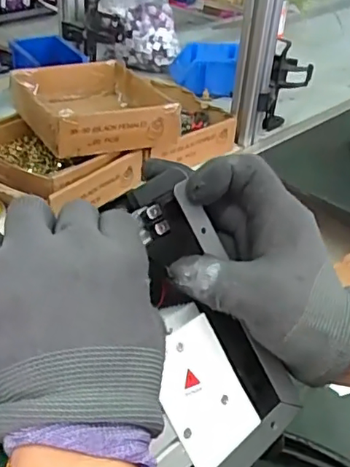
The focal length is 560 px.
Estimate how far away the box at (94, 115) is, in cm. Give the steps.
Endpoints: (22, 118), (178, 102)
Actual size ≈ 22.1 cm
Size in pixels = sqrt((178 - 22)^2 + (118 - 102)^2) = 157 px
Distance = focal length * actual size / size in pixels = 560 * 22.1 / 157 = 78.8 cm
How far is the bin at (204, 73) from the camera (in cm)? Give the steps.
Endpoints: (168, 69), (236, 69)
Actual size ≈ 12.7 cm
Size in pixels = 236 - 168 = 68 px
Distance = focal length * actual size / size in pixels = 560 * 12.7 / 68 = 104.6 cm
